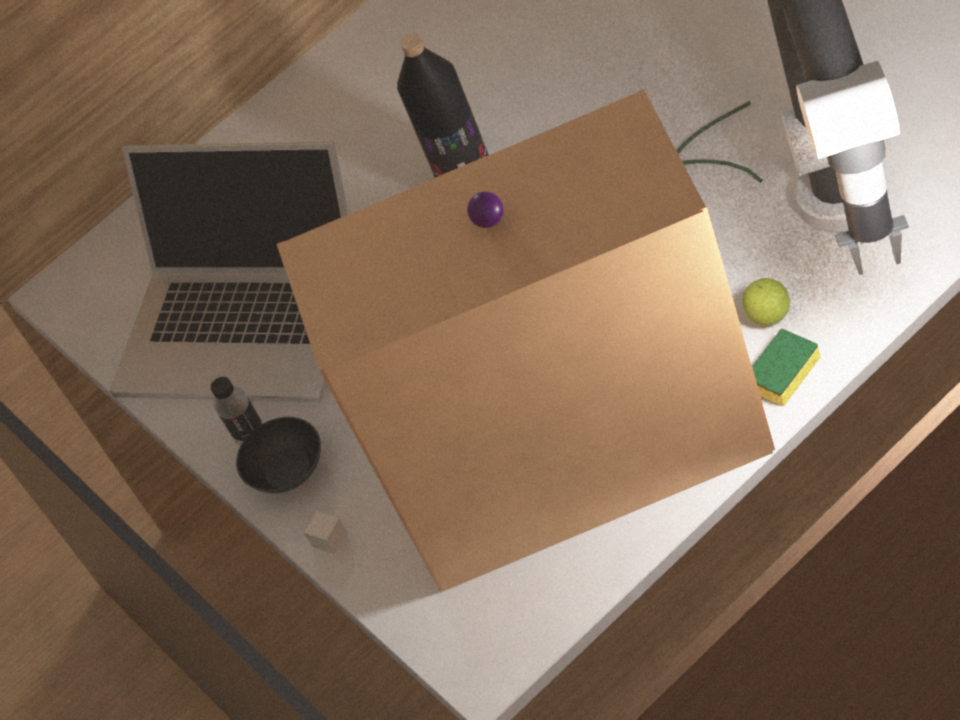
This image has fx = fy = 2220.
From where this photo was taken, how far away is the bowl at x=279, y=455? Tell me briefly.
Looks like 312 cm.
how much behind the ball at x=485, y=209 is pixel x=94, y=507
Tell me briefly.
Pixel x=94, y=507 is 41 cm farther back.
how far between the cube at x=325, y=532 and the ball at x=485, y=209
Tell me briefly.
My estimate is 62 cm.
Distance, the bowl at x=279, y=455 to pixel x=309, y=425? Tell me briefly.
I get 7 cm.
